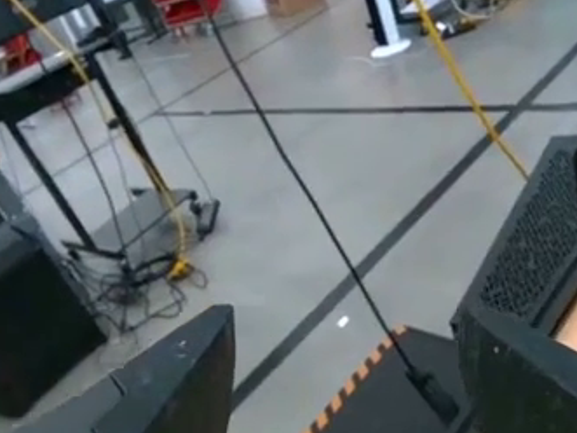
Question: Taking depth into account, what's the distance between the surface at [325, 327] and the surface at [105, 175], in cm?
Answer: 227.4cm

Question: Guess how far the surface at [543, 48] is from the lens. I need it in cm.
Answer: 324.0cm

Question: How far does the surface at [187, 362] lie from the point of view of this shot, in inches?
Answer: 3.1in

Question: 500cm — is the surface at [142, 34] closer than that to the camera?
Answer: no

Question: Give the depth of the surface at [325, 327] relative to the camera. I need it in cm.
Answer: 191.0cm

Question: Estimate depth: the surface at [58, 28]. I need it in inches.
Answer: 97.6in

